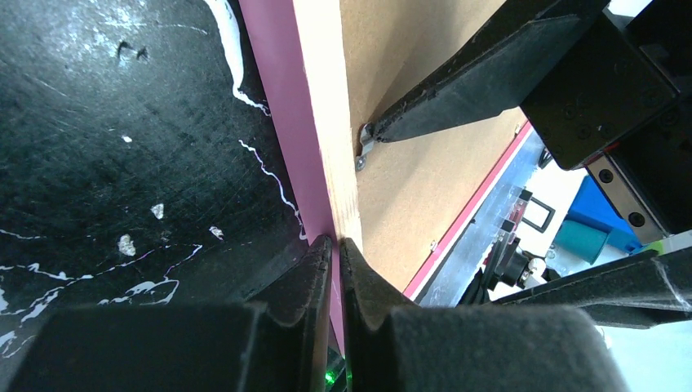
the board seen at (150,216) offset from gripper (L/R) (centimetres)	left by 4.8
